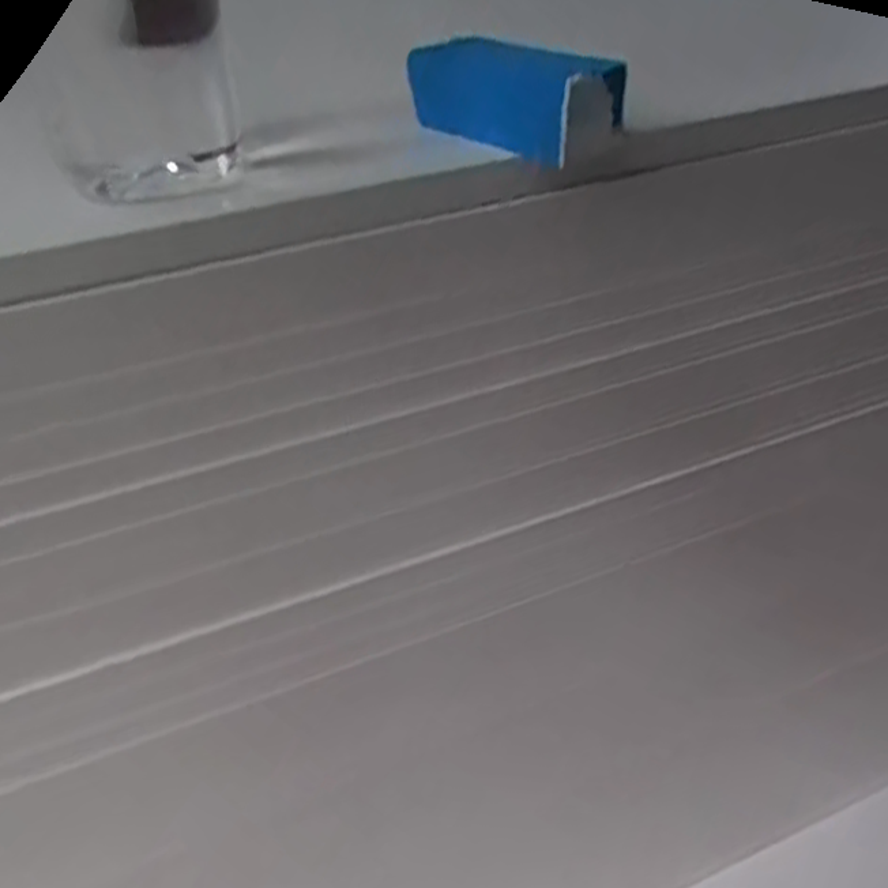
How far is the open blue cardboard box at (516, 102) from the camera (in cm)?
28.5
